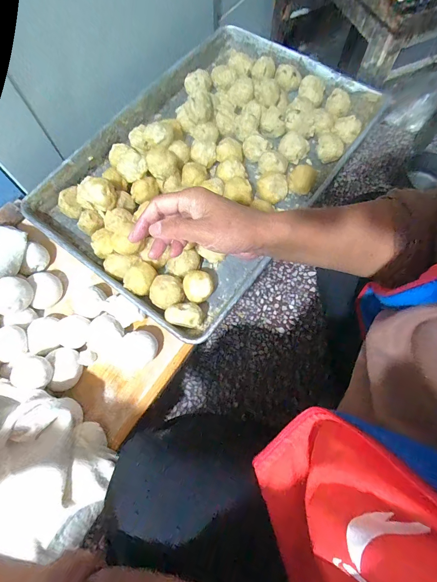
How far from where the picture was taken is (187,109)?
1.821ft

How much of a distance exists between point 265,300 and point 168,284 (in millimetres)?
362

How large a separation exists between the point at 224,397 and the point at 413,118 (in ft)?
3.240

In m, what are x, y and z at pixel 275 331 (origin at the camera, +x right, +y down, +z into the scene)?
(0.140, 0.098, 0.729)

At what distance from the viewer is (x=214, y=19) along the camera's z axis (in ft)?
2.256

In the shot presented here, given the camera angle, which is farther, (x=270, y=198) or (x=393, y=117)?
(x=393, y=117)

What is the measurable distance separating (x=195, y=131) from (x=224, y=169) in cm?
11.5

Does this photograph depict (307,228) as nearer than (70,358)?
Yes

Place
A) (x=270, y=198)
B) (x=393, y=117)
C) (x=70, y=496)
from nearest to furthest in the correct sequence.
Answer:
(x=70, y=496) < (x=270, y=198) < (x=393, y=117)

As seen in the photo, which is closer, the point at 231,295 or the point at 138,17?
the point at 231,295

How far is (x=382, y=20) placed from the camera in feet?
1.672

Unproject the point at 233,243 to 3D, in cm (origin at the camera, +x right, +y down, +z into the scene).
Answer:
(1.4, -4.6, 28.7)

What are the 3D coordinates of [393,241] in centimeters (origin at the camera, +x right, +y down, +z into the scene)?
(17.6, -5.0, 30.1)

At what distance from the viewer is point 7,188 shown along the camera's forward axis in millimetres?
538

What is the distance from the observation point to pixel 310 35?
0.887m

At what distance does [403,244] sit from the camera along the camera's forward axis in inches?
11.79

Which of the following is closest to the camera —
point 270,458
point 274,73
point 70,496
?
point 270,458

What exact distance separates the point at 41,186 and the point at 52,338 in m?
0.266

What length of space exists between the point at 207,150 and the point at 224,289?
26.1 centimetres

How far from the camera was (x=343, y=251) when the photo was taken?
1.027 ft

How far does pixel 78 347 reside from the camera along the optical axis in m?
0.455

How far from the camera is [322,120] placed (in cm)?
55.6

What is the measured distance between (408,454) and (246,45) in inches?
31.60
